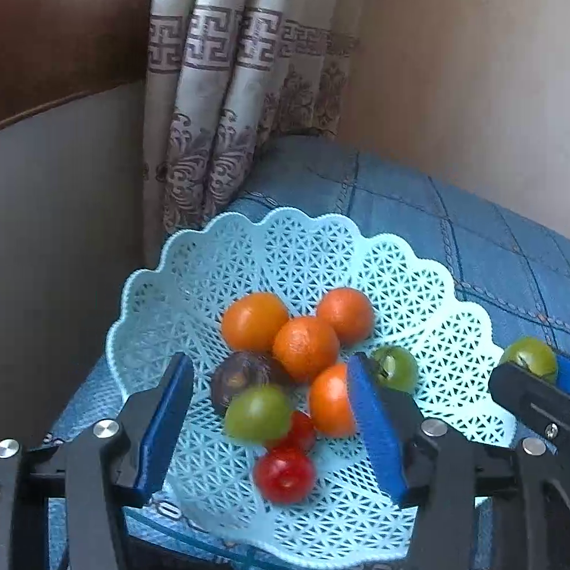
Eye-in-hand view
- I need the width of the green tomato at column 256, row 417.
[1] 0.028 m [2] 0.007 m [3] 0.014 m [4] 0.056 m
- [1]
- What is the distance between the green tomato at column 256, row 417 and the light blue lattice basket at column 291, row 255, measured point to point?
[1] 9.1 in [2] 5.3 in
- [2]
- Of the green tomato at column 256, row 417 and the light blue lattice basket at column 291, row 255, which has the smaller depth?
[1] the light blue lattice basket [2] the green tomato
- [2]
